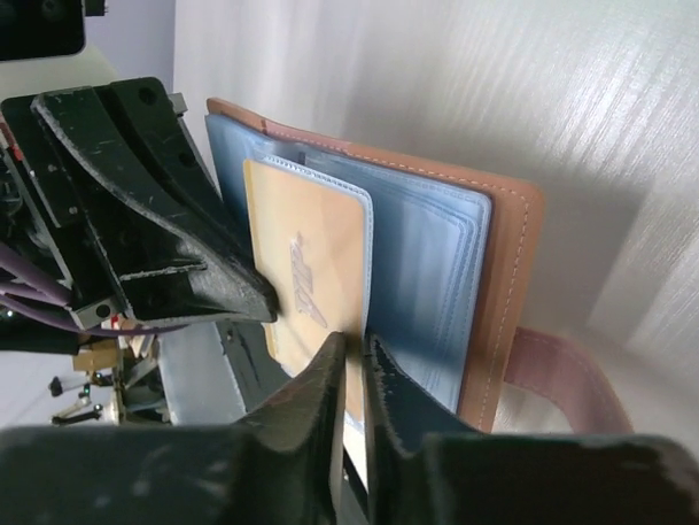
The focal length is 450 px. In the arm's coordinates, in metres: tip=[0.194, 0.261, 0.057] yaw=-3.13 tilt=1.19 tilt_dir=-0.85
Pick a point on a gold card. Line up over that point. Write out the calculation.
Gold card: at (307, 224)
Going straight down, the gripper lands at: (459, 326)
Error right in the image ≈ 0.000 m
Error up in the image ≈ 0.037 m
Image right, in the arm's axes = (cos(yaw), sin(yaw)) = (cos(-3.13), sin(-3.13)) = (-1.000, -0.012)
Image up, in the arm's axes = (-sin(yaw), cos(yaw)) = (0.012, -1.000)
Move = error right * image right + error up * image up = 0.000 * (-1.000, -0.012) + 0.037 * (0.012, -1.000) = (0.000, -0.037) m
New position = tip + move = (0.194, 0.261) + (0.000, -0.037) = (0.194, 0.224) m
Distance to move = sqrt(0.000^2 + (-0.037)^2) = 0.037 m
Already lined up (within 0.02 m)? 0.037 >= 0.02, so no
